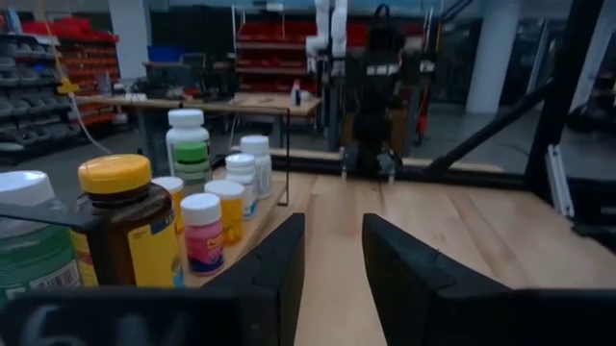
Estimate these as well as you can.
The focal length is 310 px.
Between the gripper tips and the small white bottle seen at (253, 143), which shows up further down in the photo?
The gripper tips
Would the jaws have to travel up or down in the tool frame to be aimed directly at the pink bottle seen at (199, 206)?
Down
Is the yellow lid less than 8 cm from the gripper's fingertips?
No
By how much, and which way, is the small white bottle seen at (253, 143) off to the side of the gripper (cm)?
9.6 cm left
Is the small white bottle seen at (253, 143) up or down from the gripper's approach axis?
Down
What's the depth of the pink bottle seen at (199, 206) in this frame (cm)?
29.8 cm
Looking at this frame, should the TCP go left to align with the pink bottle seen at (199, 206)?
Yes
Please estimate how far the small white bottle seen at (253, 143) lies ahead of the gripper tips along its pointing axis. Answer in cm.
36.1 cm
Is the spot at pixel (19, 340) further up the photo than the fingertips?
No
